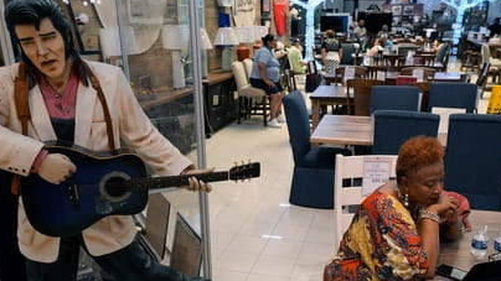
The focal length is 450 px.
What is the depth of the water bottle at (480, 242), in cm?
188.7
